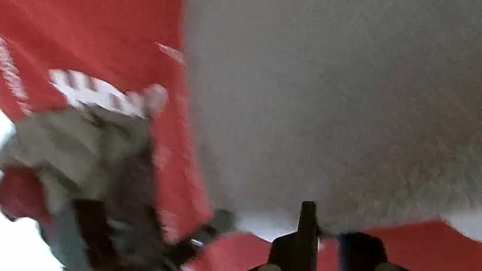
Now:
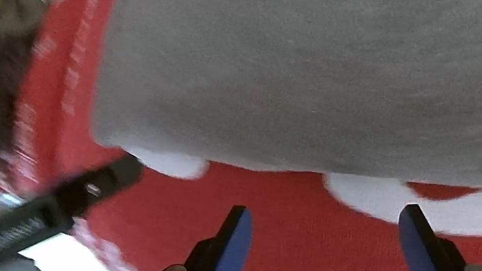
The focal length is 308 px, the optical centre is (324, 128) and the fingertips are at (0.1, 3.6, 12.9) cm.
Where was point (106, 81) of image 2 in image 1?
[210, 162]
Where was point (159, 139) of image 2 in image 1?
[267, 195]
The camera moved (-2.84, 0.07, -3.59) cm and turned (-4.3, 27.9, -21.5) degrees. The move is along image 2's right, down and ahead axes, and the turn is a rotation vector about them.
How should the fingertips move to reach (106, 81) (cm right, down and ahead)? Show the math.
Match in image 1: (210, 162)
Lens distortion: too large to triangulate
Depth by eye ≈ 21.6 cm
Right of the camera ≈ -19.0 cm
Down from the camera ≈ -4.1 cm
From the fingertips = (right, down, depth) − fingertips = (-19.0, -4.1, 21.6) − (0.1, 3.6, 12.9) = (-19.1, -7.7, 8.7) cm
Between the fingers? no
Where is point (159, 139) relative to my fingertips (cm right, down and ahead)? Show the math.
Match in image 1: (267, 195)
Lens distortion: too large to triangulate
Depth by eye ≈ 19.2 cm
Right of the camera ≈ -11.4 cm
Down from the camera ≈ 0.8 cm
From the fingertips = (right, down, depth) − fingertips = (-11.4, 0.8, 19.2) − (0.1, 3.6, 12.9) = (-11.5, -2.8, 6.3) cm
Between the fingers? no
